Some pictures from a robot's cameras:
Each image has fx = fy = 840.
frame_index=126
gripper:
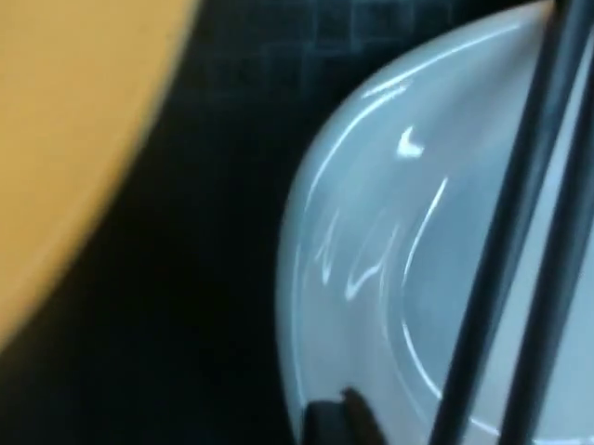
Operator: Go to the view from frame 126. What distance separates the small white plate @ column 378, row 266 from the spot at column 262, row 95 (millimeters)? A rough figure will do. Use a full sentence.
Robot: In the real scene, the small white plate @ column 378, row 266 and the spot at column 262, row 95 are separated by 48 mm, point to point.
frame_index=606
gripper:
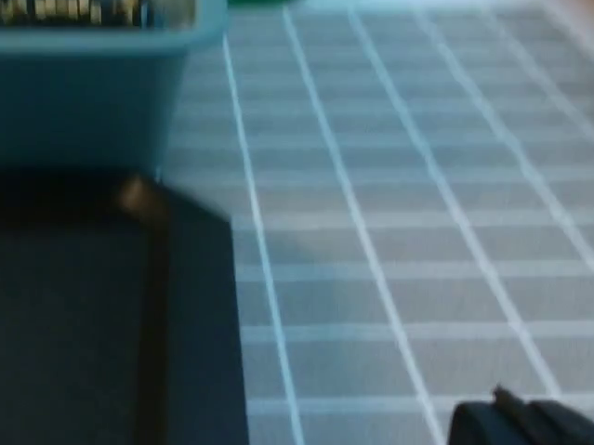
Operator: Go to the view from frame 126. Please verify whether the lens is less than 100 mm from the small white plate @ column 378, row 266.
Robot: No.
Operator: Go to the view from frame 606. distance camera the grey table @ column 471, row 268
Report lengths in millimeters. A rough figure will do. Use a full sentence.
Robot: The distance from the camera to the grey table @ column 471, row 268 is 398 mm.
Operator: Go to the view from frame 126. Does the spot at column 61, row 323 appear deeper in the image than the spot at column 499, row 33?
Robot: Yes.
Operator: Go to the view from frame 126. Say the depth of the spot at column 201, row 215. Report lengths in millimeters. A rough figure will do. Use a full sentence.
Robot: The distance between the camera and the spot at column 201, row 215 comes out to 199 mm.
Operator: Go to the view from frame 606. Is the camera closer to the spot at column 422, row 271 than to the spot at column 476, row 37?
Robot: Yes.
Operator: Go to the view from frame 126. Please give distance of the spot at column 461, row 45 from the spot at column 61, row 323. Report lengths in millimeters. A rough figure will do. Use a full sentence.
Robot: As the crow flies, the spot at column 461, row 45 to the spot at column 61, row 323 is 110 mm.
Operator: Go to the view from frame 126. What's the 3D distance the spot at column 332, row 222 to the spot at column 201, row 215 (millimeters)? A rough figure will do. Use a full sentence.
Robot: A straight line from the spot at column 332, row 222 to the spot at column 201, row 215 would be 40 mm long.
